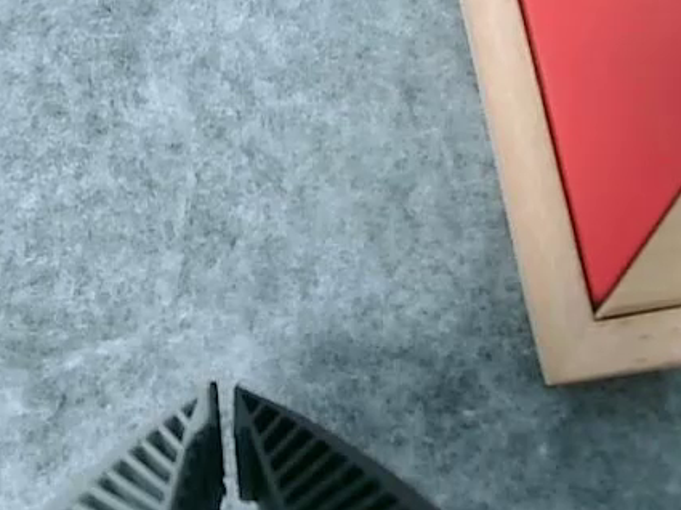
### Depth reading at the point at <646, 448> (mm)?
The depth at the point at <646, 448> is 128 mm.

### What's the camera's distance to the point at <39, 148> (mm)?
The picture puts the point at <39, 148> at a depth of 168 mm.

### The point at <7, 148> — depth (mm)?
From where the picture was taken, the point at <7, 148> is about 170 mm away.

